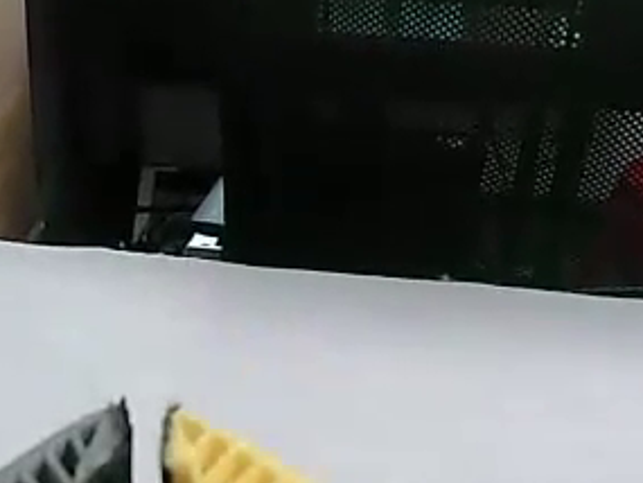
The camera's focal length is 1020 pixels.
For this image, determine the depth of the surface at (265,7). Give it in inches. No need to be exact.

25 in

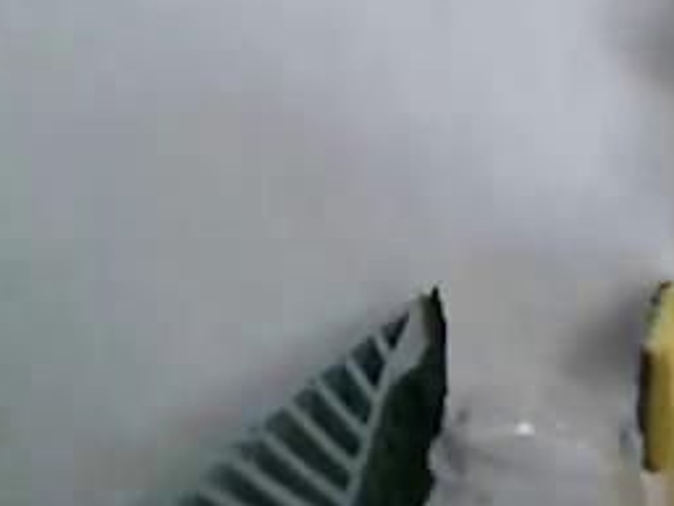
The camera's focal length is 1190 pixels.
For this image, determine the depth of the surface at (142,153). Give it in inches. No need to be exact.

6 in

